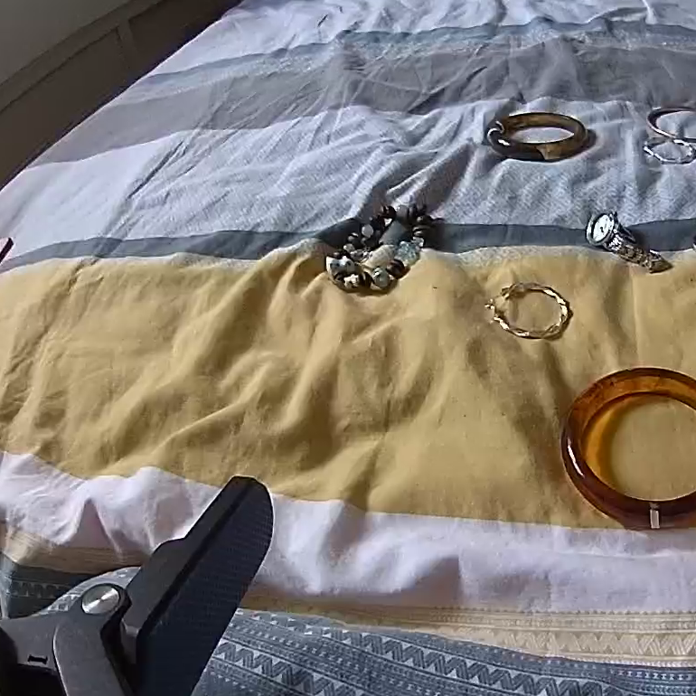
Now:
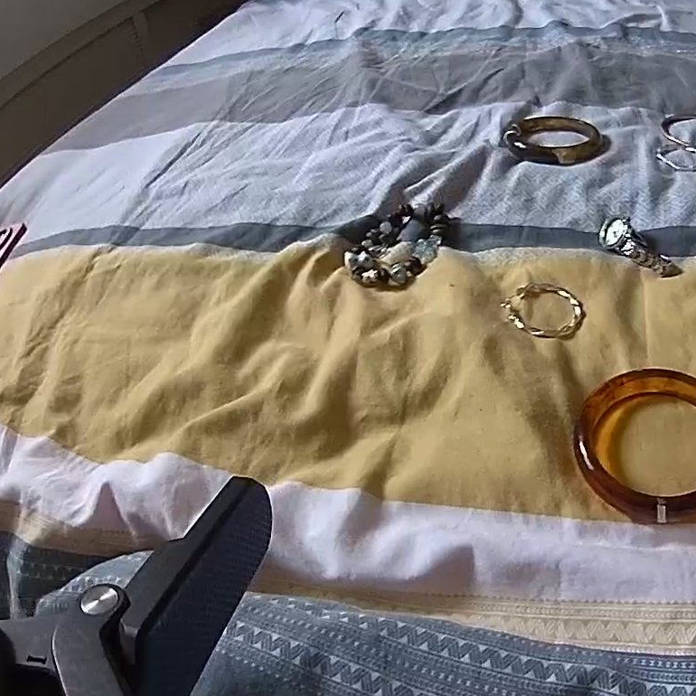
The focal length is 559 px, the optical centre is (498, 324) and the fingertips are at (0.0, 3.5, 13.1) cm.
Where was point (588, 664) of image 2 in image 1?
[581, 678]
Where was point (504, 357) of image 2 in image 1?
[489, 360]
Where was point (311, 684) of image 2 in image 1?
out of view
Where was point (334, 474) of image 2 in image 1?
[317, 485]
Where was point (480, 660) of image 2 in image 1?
[468, 675]
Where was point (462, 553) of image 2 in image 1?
[447, 565]
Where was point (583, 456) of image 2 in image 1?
[571, 461]
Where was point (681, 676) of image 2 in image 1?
[678, 688]
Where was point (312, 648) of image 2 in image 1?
[294, 665]
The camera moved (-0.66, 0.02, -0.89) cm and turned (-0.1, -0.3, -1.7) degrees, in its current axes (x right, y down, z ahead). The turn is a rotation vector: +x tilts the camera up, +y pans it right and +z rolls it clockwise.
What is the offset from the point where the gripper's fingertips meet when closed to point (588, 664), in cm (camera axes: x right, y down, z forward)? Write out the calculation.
Match in image 1: (581, 678)
Lens distortion: too large to triangulate
Estimated depth ≈ 17.0 cm
Right of the camera ≈ 3.2 cm
Down from the camera ≈ 12.1 cm
From the fingertips = (right, down, depth) − fingertips = (3.2, 12.1, 17.0) − (0.0, 3.5, 13.1) = (3.2, 8.6, 3.9) cm
Is that point where the fingertips would close? no
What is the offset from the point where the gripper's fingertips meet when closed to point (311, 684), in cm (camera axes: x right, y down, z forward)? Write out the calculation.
Match in image 1: out of view, so can't triangulate
Estimated depth ≈ 15.7 cm
Right of the camera ≈ -6.5 cm
Down from the camera ≈ 12.5 cm
From the fingertips = (right, down, depth) − fingertips = (-6.5, 12.5, 15.7) − (0.0, 3.5, 13.1) = (-6.5, 9.0, 2.6) cm
Is that point where the fingertips would close? no
